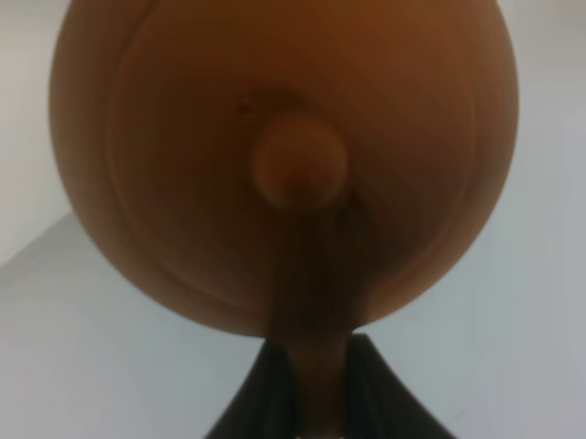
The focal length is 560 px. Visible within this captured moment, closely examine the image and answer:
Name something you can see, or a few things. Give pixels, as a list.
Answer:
- brown teapot (284, 155)

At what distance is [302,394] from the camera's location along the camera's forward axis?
0.362 feet

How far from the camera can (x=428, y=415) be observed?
0.082m

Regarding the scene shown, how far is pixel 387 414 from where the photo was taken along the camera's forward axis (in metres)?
0.084

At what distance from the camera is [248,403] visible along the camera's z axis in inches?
3.55

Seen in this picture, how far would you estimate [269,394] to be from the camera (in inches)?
3.59
